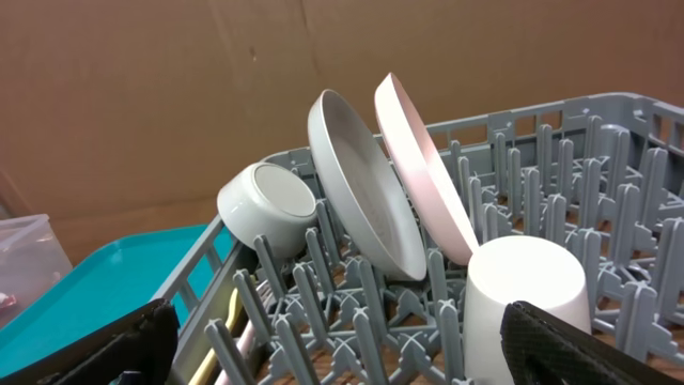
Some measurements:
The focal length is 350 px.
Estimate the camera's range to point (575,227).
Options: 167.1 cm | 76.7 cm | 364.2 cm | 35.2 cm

35.2 cm

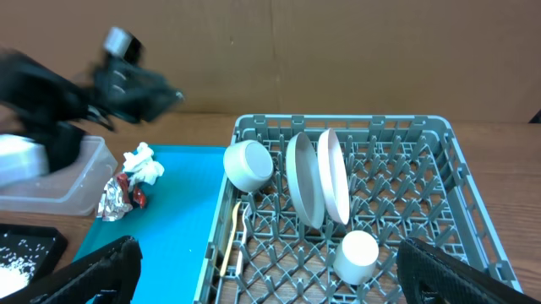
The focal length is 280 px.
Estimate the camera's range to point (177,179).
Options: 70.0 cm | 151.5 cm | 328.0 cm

70.0 cm

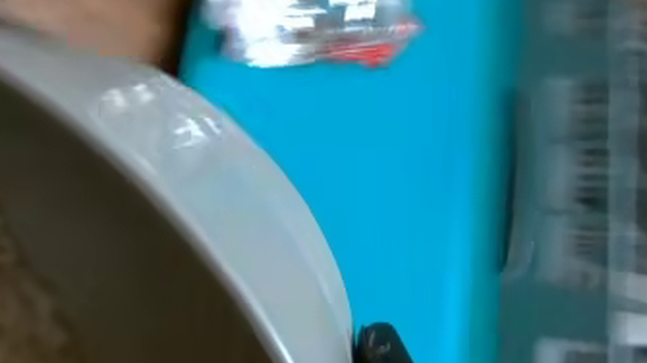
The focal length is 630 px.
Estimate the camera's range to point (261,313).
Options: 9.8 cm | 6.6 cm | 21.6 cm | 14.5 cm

6.6 cm

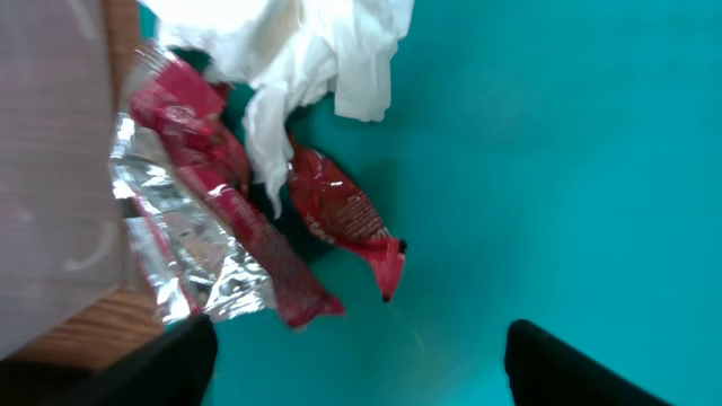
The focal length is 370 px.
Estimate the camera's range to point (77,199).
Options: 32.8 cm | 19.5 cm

19.5 cm

